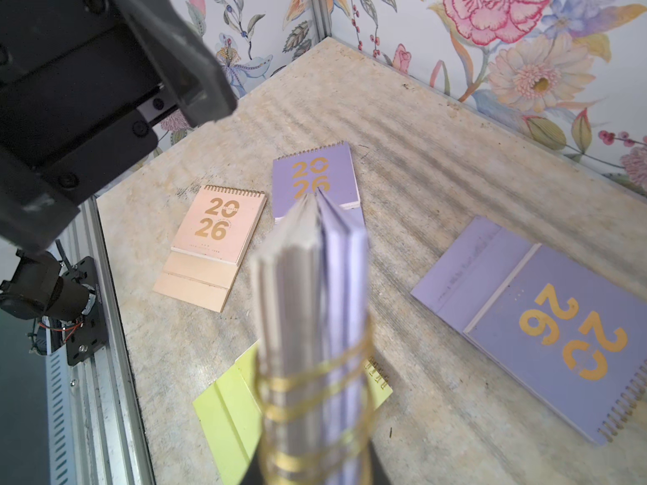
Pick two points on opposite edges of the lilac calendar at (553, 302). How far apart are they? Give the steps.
Physical size ≈ 15.6 cm
Opposite edges: (508, 373), (578, 264)
Apparent size = √((578 − 508)² + (373 − 264)²) = 130 px
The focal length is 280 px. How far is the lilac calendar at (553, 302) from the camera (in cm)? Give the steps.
Distance from the camera = focal length × physical size / apparent size = 280 × 15.6 / 130 = 33.6 cm
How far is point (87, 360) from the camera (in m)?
0.472
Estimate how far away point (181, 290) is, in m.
0.486
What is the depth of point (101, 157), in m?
0.130
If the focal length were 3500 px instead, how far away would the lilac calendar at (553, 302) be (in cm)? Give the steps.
Distance from the camera = focal length × physical size / apparent size = 3500 × 15.6 / 130 = 420.0 cm
